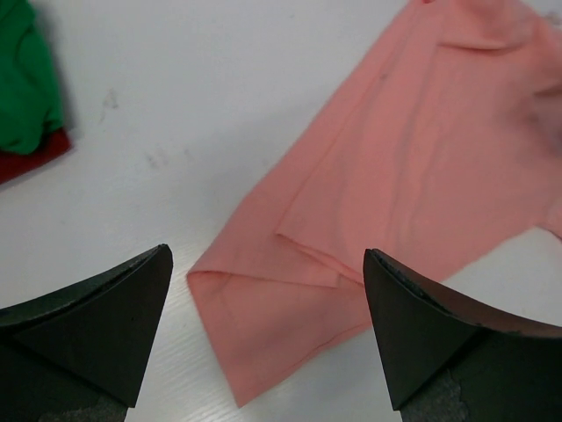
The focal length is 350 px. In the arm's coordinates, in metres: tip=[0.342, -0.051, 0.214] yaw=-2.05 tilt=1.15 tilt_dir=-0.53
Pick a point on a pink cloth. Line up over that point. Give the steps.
Pink cloth: at (428, 162)
Going straight down, the gripper lands at: (253, 284)
Gap right in the picture ≈ 0.200 m
Gap up in the picture ≈ 0.144 m
Picture right, in the arm's axes = (cos(yaw), sin(yaw)) = (cos(-2.05), sin(-2.05)) = (-0.461, -0.887)
Picture up, in the arm's axes = (-sin(yaw), cos(yaw)) = (0.887, -0.461)
Move = gap right * picture right + gap up * picture up = 0.200 * (-0.461, -0.887) + 0.144 * (0.887, -0.461) = (0.036, -0.244) m
New position = tip + move = (0.342, -0.051) + (0.036, -0.244) = (0.378, -0.295) m
Length of the move = sqrt(0.036^2 + (-0.244)^2) = 0.247 m
Lined up already (within 0.02 m)? 0.247 >= 0.02, so no
